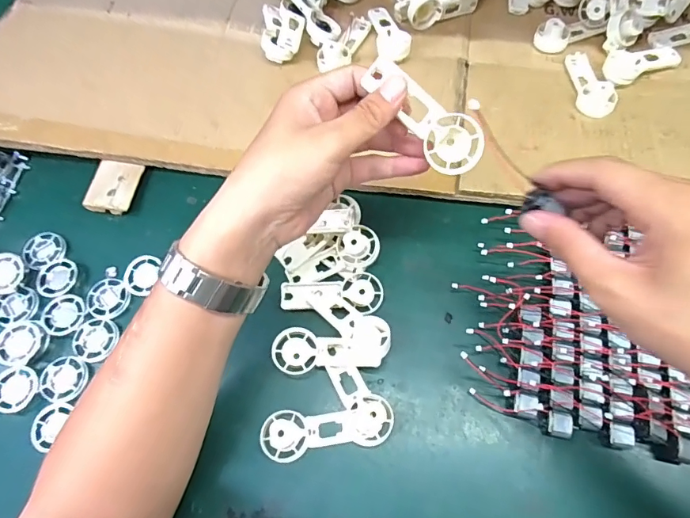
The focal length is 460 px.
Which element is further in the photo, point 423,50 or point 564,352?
point 423,50

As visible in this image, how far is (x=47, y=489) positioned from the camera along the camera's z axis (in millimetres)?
301

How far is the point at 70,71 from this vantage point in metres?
0.540

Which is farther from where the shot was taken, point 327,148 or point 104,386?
point 104,386

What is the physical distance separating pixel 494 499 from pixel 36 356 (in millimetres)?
420

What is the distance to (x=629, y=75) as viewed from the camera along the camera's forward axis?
484mm

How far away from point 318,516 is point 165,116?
0.429 meters

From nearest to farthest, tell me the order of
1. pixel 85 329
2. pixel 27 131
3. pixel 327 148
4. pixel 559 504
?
pixel 327 148 → pixel 559 504 → pixel 85 329 → pixel 27 131

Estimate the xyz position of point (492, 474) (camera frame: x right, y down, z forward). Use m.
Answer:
(0.121, 0.176, 0.364)

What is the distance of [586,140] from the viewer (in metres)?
0.464

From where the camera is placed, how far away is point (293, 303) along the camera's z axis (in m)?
0.426

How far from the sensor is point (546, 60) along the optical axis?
531 millimetres

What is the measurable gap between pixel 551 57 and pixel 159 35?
0.476 meters

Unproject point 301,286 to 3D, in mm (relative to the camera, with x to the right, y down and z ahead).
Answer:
(-40, 26, 435)

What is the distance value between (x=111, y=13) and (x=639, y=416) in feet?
2.387

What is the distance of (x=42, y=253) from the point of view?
1.576 ft

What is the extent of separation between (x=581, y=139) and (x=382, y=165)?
0.873 feet

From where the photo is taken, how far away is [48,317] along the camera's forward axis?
1.473 ft

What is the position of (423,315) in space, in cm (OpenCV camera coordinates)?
(7.5, 5.3, 42.2)

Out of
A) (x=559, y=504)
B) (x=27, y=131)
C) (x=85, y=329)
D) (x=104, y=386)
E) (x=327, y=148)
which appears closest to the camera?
(x=327, y=148)

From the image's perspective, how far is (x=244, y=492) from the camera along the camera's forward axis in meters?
0.378

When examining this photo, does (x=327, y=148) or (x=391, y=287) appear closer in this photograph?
(x=327, y=148)

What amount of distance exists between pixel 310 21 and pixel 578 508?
0.571 m
